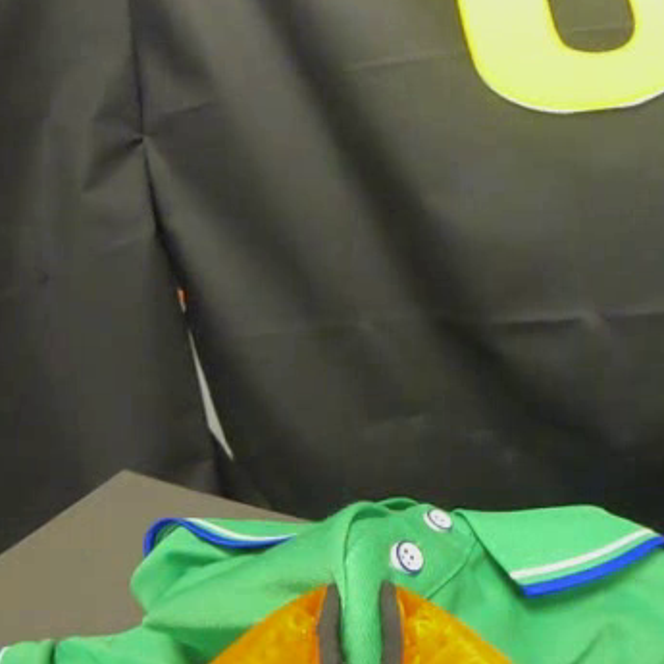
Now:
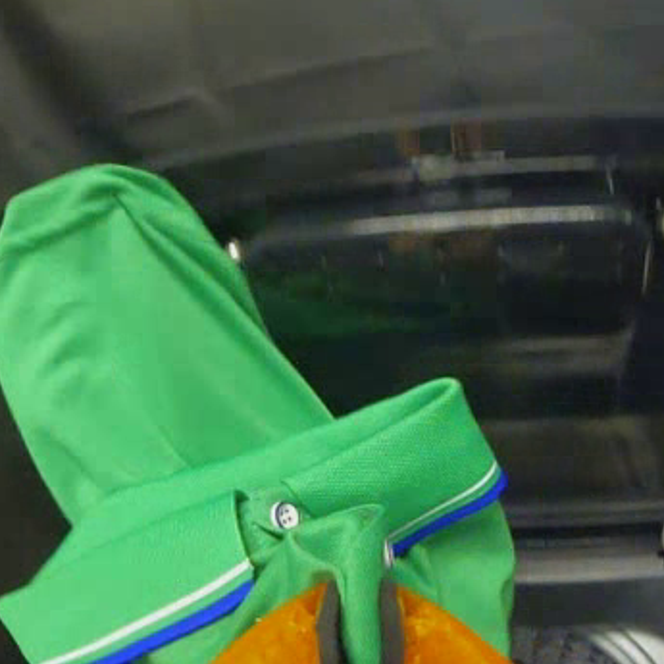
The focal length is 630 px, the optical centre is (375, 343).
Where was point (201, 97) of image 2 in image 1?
[590, 314]
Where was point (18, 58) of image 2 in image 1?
[382, 231]
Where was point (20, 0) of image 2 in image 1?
[388, 165]
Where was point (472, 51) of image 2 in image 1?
out of view
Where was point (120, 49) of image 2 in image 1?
[506, 246]
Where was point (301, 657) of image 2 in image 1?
on the gripper
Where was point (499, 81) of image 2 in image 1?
out of view
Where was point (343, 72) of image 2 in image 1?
out of view
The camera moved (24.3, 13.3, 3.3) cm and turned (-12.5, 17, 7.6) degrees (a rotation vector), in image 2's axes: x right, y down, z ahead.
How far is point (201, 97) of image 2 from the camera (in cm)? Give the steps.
Same point in image 1: (590, 314)
Lens distortion: too large to triangulate
Depth ≈ 72.9 cm
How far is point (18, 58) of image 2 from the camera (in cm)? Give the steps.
Same point in image 1: (382, 231)
Lens distortion: too large to triangulate
Depth ≈ 69.4 cm
